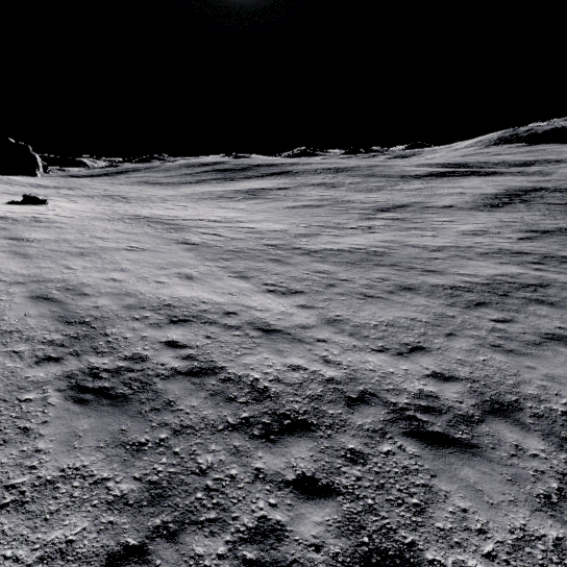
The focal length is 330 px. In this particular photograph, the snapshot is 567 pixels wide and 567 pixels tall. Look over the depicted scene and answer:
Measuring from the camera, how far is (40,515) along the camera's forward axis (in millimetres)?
3835

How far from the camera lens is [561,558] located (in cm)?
410

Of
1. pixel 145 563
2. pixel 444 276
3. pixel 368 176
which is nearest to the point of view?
pixel 145 563

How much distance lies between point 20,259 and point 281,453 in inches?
429

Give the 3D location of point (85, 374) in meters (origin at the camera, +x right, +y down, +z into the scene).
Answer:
(-3.67, 1.69, 6.08)

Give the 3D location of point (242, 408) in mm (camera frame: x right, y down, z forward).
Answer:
(-723, 2173, 5802)

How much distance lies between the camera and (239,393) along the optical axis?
612cm

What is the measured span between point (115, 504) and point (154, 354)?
315cm

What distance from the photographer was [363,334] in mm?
8767

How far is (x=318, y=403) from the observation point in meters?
6.12

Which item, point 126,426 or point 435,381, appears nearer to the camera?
point 126,426

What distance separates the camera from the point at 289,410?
5.90 m

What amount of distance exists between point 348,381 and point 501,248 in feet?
47.0

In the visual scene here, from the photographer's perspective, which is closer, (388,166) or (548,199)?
(548,199)

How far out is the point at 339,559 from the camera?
3.86 m

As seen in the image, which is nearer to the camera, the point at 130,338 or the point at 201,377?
the point at 201,377

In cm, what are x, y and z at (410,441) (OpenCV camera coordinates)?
(209, 261, 558)

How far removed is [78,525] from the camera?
3.81m

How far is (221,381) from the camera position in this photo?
20.8 feet

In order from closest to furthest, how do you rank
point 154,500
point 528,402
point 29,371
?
point 154,500 < point 29,371 < point 528,402

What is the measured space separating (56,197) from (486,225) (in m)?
37.2

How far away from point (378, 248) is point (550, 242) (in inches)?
368

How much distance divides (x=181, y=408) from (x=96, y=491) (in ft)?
5.47
